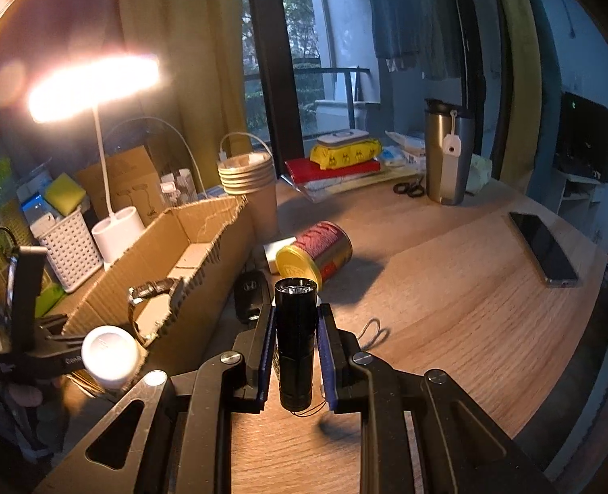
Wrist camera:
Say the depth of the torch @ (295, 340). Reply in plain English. 107 mm, roughly.
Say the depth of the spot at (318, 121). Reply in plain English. 2512 mm, roughly.
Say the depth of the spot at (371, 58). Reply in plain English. 1706 mm, roughly.
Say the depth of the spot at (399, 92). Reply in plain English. 1843 mm, roughly.
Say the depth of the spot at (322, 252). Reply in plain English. 234 mm, roughly.
